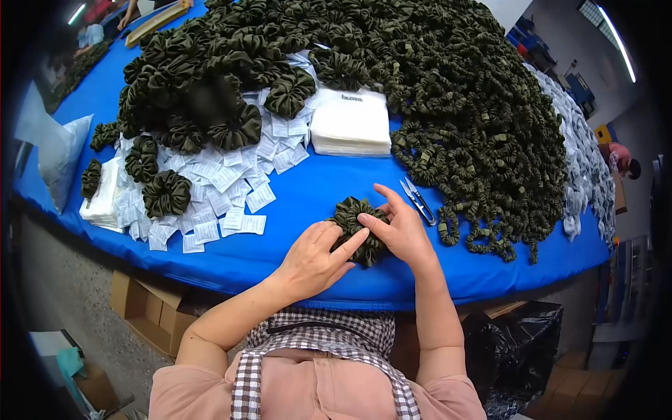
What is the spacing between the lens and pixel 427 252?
27.4 centimetres

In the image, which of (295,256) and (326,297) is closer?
(295,256)

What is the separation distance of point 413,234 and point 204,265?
0.339 m

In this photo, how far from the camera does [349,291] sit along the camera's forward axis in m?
0.349

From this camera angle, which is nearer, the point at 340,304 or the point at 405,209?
the point at 405,209

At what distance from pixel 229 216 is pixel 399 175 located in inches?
12.36

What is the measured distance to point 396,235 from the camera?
282 millimetres

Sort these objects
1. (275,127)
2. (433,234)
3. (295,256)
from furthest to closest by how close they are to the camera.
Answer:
1. (433,234)
2. (275,127)
3. (295,256)

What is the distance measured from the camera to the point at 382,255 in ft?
1.127

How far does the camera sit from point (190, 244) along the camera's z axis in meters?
0.309

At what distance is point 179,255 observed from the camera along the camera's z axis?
30.8cm

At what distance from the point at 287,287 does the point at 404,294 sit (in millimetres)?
228

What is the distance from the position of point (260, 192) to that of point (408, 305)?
35.1 cm

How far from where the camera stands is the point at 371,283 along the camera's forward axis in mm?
355

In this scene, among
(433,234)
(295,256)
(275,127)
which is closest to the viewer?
(295,256)

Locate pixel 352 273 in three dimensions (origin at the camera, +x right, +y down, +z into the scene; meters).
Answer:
(0.024, 0.102, 0.340)

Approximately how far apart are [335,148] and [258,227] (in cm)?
19.2

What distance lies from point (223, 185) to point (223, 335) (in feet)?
0.786

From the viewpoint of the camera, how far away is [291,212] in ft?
1.157

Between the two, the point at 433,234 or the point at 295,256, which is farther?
the point at 433,234

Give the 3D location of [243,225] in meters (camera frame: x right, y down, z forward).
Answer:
(-0.154, 0.025, 0.327)

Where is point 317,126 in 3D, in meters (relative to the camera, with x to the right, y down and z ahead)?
(-0.038, -0.153, 0.369)

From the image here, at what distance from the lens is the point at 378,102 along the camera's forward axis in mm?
405
